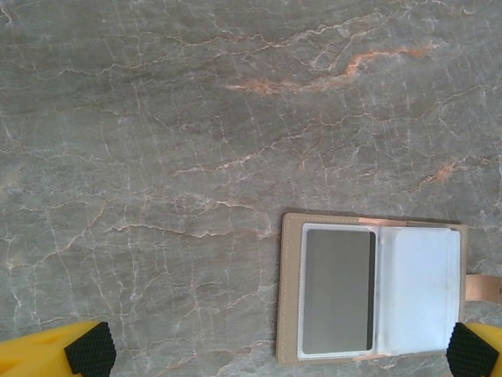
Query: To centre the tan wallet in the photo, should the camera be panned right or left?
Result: Right.
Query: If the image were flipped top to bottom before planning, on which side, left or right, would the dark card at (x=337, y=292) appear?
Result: Right.
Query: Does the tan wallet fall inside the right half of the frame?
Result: Yes.
